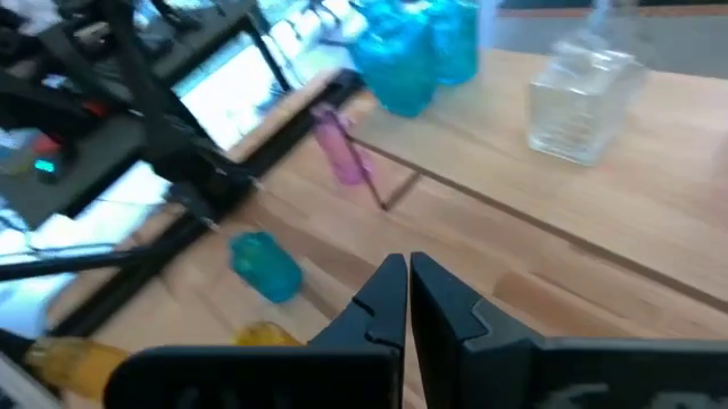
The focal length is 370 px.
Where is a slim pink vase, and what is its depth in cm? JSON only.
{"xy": [345, 170], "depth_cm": 58.2}
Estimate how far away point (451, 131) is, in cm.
37.7
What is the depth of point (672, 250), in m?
0.233
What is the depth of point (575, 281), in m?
0.383
